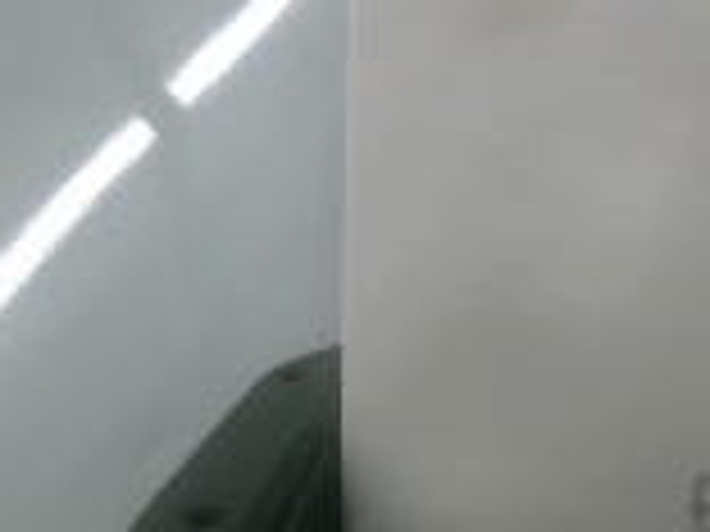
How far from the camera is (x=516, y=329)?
0.271 ft

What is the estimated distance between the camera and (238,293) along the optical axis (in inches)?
5.38

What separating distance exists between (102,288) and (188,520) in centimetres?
6.9

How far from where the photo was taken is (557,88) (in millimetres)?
85

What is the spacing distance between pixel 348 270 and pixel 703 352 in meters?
0.031

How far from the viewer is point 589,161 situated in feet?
0.275

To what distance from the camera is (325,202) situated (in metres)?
0.137

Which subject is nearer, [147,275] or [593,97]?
[593,97]

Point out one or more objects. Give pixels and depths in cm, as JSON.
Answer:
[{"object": "eraser", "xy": [689, 370], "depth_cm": 8.0}]

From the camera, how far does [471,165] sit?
0.281ft

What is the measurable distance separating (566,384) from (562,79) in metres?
0.026

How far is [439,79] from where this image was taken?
0.087 metres

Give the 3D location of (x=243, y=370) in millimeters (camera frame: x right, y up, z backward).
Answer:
(-14, -14, -136)

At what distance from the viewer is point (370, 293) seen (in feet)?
0.281

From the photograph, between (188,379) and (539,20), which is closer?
(539,20)

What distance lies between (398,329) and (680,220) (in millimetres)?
26

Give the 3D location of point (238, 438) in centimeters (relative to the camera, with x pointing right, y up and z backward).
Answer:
(-0.9, -1.4, -8.4)
